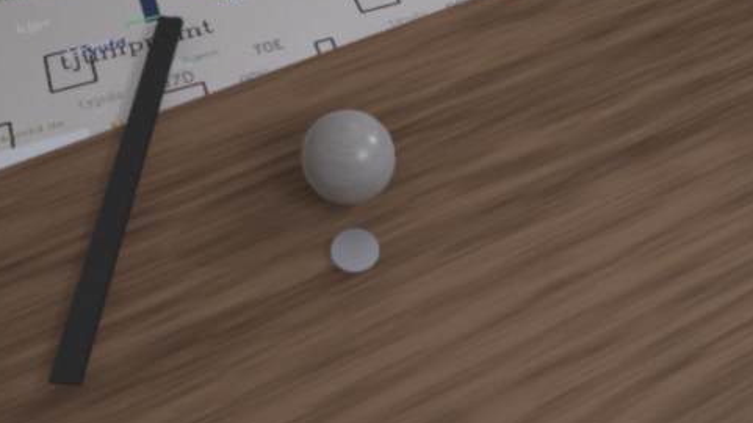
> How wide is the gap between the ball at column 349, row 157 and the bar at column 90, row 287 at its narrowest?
Approximately 82 millimeters
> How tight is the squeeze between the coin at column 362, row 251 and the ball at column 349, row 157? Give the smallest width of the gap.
Approximately 12 millimeters
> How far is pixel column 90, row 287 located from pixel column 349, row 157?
Approximately 128 millimeters
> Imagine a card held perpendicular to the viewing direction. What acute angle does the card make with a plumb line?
Approximately 59°
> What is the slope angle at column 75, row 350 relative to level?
Approximately 0°
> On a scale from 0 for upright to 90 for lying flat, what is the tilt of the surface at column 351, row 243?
Approximately 90°
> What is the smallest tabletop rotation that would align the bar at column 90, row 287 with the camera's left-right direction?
Approximately 86°
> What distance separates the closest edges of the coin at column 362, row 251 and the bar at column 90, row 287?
Approximately 96 millimeters
